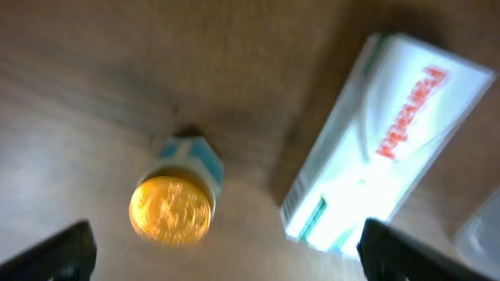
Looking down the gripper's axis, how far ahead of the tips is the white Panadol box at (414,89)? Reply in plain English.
The white Panadol box lies ahead of the gripper tips, along the gripper axis, by 2.1 in.

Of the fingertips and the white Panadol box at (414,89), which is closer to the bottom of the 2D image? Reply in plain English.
The fingertips are nearer the bottom of the 2D image than the white Panadol box at (414,89).

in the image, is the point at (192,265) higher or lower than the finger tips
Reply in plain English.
The point at (192,265) is lower in the image.

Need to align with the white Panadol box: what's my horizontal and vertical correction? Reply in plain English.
You point straight at the white Panadol box after moving 3.4 in right and 1.4 in up.

